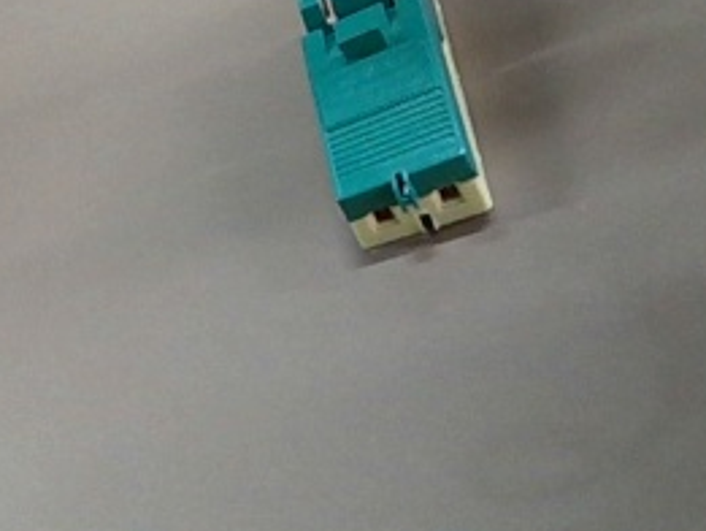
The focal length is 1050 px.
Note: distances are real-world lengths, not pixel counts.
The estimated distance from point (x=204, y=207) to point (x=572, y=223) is 137 millimeters.
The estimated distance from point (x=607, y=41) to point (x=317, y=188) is 109 millimeters.
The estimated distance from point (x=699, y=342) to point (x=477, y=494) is 72 millimeters.
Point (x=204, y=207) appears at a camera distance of 395 millimeters.
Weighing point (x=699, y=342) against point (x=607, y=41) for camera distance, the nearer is point (x=699, y=342).
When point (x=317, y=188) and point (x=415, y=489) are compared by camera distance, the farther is point (x=317, y=188).
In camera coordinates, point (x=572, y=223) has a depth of 334 millimeters.
